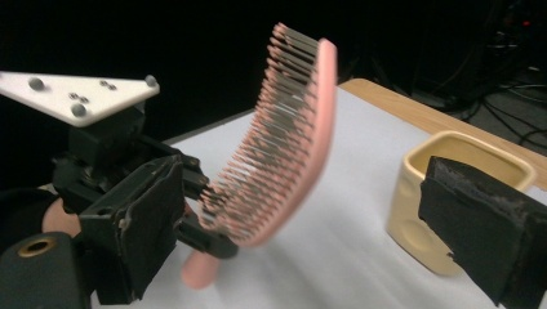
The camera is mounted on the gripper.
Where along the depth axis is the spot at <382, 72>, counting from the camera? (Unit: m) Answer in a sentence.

The distance between the lens and the spot at <382, 72> is 1.483 metres.

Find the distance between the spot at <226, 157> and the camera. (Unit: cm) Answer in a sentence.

Looking through the camera, the spot at <226, 157> is about 45.1 centimetres away.

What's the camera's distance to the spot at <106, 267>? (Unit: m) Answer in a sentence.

The camera sees the spot at <106, 267> at a depth of 0.062 metres.

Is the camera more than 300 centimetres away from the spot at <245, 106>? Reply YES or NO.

NO

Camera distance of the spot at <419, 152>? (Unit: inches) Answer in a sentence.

From the viewpoint of this photo, the spot at <419, 152> is 10.2 inches away.

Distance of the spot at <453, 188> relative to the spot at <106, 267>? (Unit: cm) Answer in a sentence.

The real-world distance between the spot at <106, 267> and the spot at <453, 188> is approximately 9.0 centimetres.

